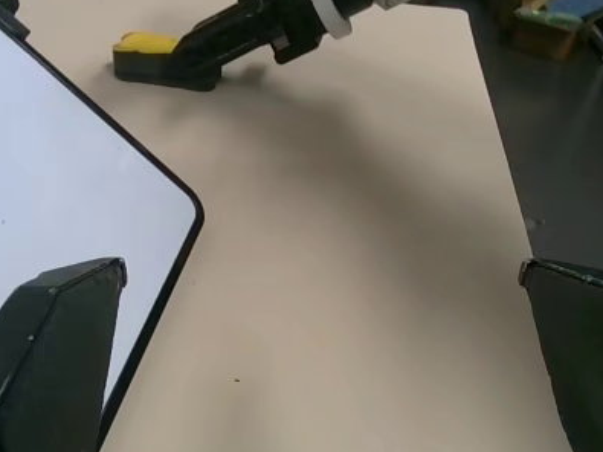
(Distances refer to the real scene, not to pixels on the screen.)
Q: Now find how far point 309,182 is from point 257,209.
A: About 4.1 cm.
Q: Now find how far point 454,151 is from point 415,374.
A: About 19.0 cm.
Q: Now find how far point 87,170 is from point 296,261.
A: About 10.3 cm.
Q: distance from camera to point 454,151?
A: About 39.0 cm.
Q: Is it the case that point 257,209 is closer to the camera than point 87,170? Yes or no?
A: No.
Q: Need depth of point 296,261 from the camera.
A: About 28.6 cm.
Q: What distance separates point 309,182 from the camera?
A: About 34.0 cm.
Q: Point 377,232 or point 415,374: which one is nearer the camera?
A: Point 415,374.
